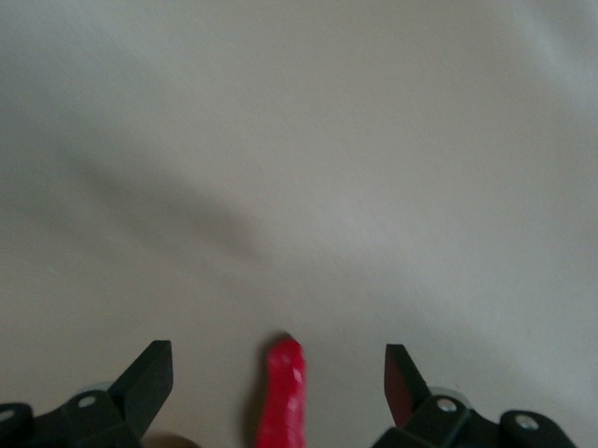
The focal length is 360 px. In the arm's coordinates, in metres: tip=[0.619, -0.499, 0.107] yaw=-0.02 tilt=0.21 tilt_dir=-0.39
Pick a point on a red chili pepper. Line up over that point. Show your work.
Red chili pepper: at (281, 429)
Spot straight below the gripper: (259, 289)
Offset right in the picture ≈ 0.010 m
Offset up in the picture ≈ -0.098 m
Picture right, in the arm's axes = (cos(yaw), sin(yaw)) = (cos(-0.02), sin(-0.02)) = (1.000, -0.020)
Picture up, in the arm's axes = (-sin(yaw), cos(yaw)) = (0.020, 1.000)
Move = offset right · picture right + offset up · picture up = 0.010 · (1.000, -0.020) + (-0.098) · (0.020, 1.000) = (0.008, -0.098) m
Goal = tip + move = (0.619, -0.499) + (0.008, -0.098) = (0.627, -0.597) m
Distance to move = √(0.008² + (-0.098)²) = 0.098 m
Lined up to begin with (within 0.02 m)? 0.098 ≥ 0.02, so no
